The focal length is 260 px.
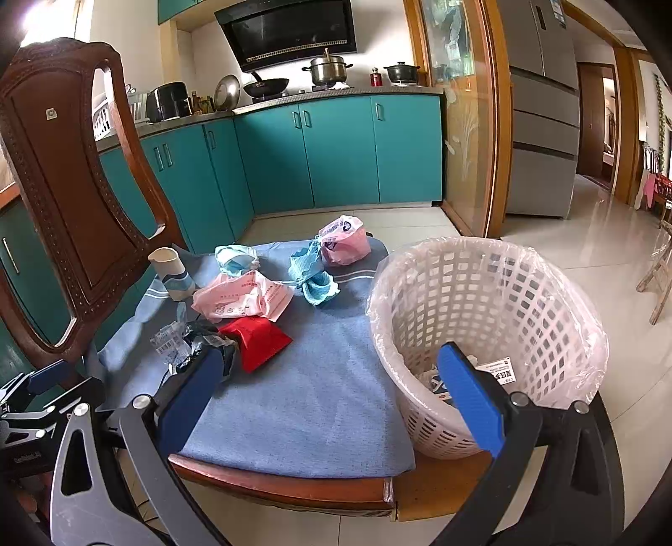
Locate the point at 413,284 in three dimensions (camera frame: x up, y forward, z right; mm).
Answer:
(-15, 330, 105)

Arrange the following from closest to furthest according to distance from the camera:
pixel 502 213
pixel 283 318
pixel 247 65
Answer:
pixel 283 318 < pixel 502 213 < pixel 247 65

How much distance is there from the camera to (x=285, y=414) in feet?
0.71

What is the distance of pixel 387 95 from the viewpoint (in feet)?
4.07

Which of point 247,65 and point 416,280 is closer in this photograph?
point 416,280

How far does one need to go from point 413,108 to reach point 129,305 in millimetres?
1635

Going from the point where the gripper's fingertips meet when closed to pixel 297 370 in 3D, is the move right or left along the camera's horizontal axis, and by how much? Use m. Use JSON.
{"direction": "left", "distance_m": 0.039}

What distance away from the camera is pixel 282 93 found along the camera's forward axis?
1.44 m

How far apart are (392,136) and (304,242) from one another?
1276 millimetres

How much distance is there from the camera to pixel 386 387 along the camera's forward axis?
22.6cm

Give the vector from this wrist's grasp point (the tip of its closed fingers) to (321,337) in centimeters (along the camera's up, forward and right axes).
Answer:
(-3.8, 16.2, -1.4)

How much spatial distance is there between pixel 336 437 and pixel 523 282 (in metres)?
0.33

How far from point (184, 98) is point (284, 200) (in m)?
0.99

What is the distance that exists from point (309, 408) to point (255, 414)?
0.05 metres

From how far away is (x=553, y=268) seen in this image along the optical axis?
26.0 cm

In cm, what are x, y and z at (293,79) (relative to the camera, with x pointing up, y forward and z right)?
(142.1, 149.3, -28.8)

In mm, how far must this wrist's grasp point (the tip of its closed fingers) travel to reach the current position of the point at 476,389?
74

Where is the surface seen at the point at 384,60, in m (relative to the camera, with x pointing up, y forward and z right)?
(1.623, 1.449, 0.396)

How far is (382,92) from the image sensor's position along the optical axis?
122.7 centimetres

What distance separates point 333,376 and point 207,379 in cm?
17.8

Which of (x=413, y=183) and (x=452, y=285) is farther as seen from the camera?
(x=413, y=183)

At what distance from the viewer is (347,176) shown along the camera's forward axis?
157.0 cm

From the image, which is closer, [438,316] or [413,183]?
[438,316]

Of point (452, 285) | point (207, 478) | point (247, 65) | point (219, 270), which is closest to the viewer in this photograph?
point (207, 478)

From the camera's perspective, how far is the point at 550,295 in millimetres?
266

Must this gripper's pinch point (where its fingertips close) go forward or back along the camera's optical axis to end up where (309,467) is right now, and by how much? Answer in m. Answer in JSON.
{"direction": "forward", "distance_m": 0.039}

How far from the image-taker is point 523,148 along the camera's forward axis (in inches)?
45.17
